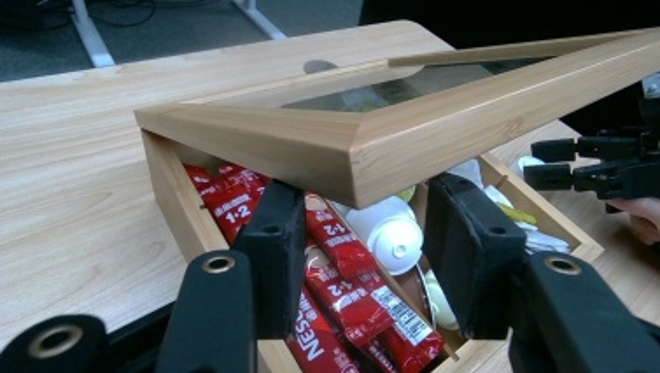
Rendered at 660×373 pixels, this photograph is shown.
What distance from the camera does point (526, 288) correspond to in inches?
2.70

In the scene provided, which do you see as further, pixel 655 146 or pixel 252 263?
pixel 655 146

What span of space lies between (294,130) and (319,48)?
0.458m

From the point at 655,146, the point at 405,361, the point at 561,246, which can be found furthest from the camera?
the point at 655,146

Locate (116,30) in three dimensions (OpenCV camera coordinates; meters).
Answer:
(-0.920, -0.672, 1.613)

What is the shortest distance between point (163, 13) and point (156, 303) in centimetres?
190.8

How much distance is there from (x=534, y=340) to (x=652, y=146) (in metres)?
0.357

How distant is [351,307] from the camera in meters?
0.189

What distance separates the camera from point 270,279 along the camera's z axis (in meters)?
0.075

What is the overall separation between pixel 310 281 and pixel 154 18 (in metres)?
1.927

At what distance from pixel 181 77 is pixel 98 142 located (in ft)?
0.399

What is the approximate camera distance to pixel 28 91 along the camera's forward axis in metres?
0.351

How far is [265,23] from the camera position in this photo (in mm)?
1834

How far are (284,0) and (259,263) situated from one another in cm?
230.8

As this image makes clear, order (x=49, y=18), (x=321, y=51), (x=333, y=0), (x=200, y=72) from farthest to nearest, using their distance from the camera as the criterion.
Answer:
(x=333, y=0) → (x=49, y=18) → (x=321, y=51) → (x=200, y=72)

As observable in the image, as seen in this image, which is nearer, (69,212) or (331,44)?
(69,212)

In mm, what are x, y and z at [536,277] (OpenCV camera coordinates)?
(35, 16, 65)

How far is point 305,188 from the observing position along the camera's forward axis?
3.44 inches

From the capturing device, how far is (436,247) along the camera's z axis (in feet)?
0.306

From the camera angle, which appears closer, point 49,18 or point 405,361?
point 405,361

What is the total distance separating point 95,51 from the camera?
1.398 m

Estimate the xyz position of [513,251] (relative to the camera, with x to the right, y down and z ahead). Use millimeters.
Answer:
(35, 12, 71)

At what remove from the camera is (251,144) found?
10.3 cm
